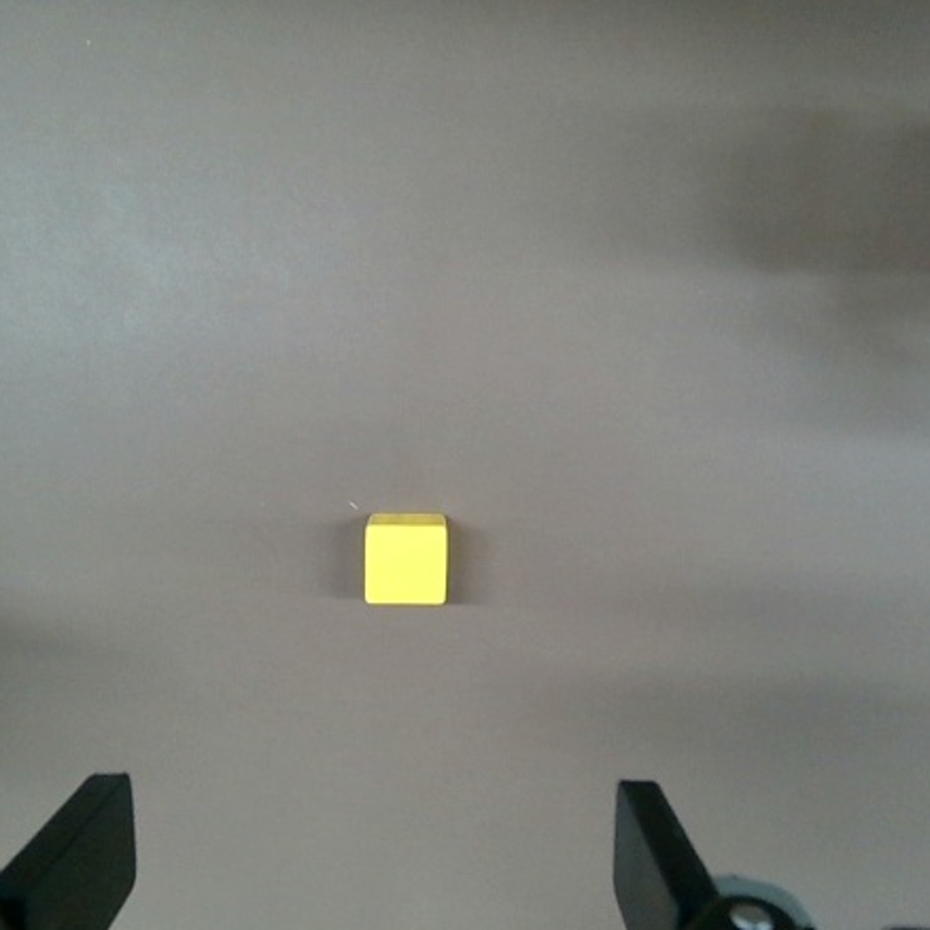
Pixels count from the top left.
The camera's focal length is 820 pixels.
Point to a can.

I can't see the can here.

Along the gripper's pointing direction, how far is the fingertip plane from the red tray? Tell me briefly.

I can't spot any red tray.

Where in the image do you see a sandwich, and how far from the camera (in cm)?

I can't tell, because I don't see any sandwich.

